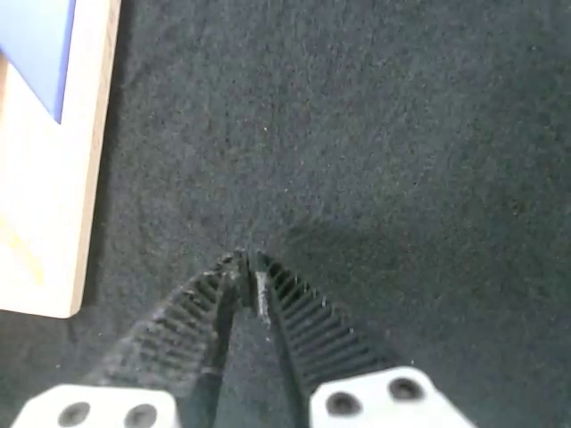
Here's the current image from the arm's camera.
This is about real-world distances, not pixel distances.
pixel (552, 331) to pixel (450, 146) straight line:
7.9 centimetres
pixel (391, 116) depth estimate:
14.1 centimetres
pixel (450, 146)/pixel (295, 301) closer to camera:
pixel (295, 301)
